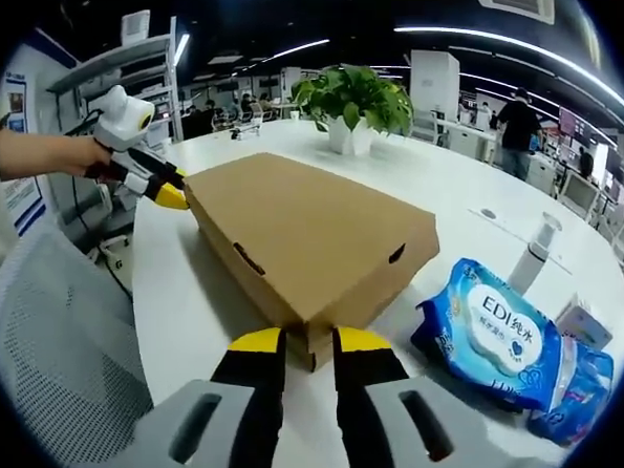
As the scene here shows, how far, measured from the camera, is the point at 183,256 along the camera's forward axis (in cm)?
27.8

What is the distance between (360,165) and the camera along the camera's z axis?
578 mm

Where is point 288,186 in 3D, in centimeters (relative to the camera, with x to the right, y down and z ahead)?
(-2.5, -5.2, 23.5)

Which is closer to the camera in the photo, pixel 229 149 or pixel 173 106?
pixel 229 149

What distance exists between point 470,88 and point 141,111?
684.9cm

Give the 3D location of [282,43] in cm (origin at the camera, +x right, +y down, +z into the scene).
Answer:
(-72.6, -487.5, 405.3)

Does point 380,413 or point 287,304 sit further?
point 287,304

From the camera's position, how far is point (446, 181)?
50.3cm

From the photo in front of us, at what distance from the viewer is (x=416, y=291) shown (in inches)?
8.72

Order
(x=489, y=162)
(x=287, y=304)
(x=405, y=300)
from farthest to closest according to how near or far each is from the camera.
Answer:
(x=489, y=162) > (x=405, y=300) > (x=287, y=304)

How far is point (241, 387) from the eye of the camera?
0.058 m

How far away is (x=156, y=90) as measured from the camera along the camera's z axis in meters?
1.282

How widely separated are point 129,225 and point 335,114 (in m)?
2.402

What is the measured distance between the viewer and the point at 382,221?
16.7 cm

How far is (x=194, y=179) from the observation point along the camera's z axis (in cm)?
26.8

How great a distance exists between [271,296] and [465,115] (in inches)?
227.46

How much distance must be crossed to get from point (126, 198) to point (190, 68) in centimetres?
540.5

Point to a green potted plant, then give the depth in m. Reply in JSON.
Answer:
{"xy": [354, 105], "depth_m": 0.494}
